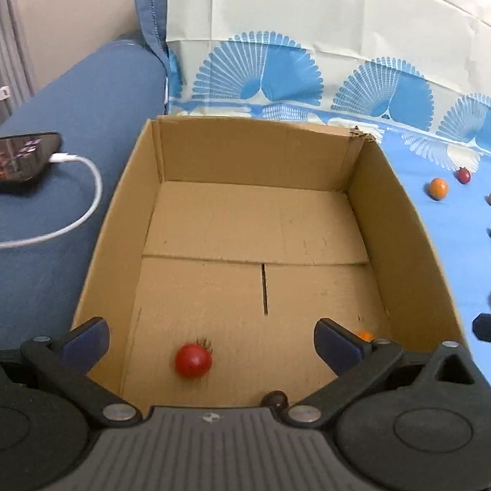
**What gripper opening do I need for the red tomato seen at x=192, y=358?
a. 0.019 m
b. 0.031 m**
b.

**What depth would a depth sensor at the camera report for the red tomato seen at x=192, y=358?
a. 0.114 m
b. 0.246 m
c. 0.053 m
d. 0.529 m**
b.

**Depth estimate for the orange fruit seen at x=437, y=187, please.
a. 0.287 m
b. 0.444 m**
b.

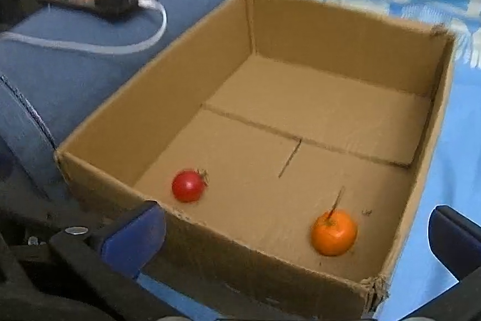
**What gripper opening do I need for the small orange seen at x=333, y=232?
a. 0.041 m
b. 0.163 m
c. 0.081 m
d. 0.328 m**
a.

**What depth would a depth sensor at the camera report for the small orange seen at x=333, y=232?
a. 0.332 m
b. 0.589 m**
a.

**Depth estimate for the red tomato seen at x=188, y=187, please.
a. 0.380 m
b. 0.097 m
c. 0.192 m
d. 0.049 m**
a.

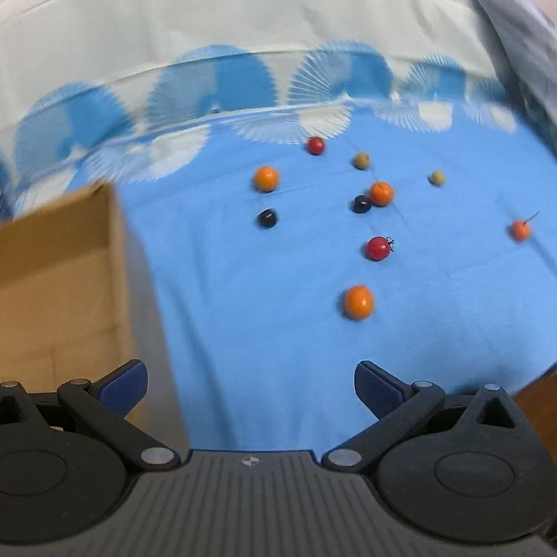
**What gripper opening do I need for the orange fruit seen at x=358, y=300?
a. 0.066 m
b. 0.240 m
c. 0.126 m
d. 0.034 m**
d.

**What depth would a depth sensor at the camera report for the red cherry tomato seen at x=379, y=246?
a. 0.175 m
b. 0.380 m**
b.

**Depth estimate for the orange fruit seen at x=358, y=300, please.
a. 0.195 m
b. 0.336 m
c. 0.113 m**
b.

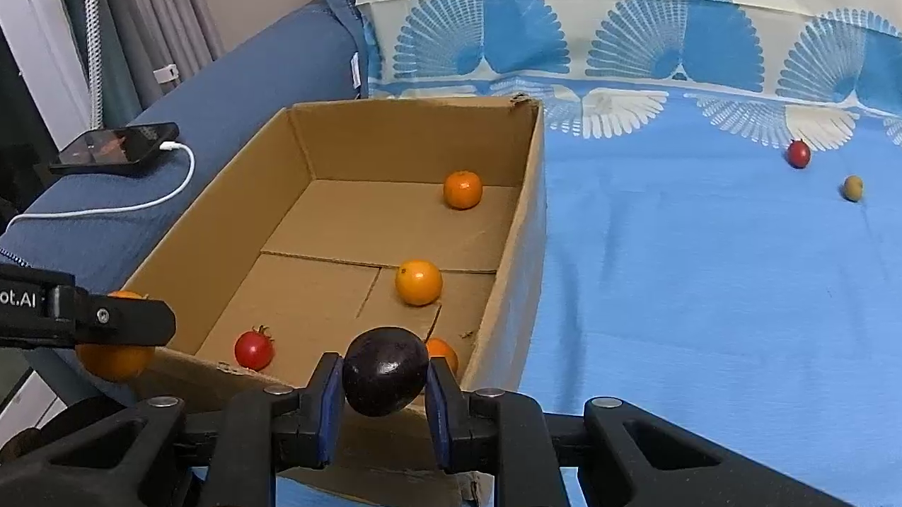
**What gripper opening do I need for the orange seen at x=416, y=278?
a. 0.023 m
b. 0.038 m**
b.

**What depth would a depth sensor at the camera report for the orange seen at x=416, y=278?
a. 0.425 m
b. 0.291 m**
a.

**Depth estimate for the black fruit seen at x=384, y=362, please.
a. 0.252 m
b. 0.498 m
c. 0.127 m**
c.

